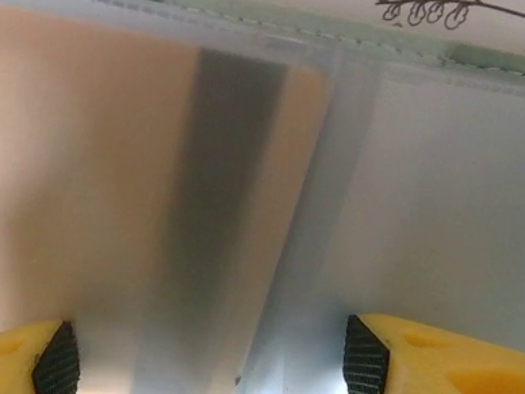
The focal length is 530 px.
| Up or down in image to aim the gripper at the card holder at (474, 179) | up |
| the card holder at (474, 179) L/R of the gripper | right |
